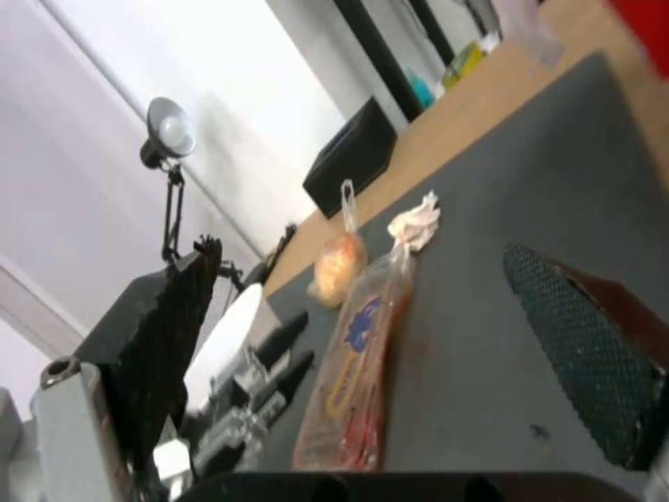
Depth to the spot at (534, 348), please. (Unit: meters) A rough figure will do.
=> About 0.26 m.
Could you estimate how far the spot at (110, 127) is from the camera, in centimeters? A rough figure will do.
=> About 109 cm.
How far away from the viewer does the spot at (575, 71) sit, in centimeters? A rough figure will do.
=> About 42 cm.
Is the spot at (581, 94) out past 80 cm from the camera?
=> Nope.
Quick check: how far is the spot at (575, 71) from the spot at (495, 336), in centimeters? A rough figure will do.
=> About 30 cm.
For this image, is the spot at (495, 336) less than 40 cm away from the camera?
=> Yep.
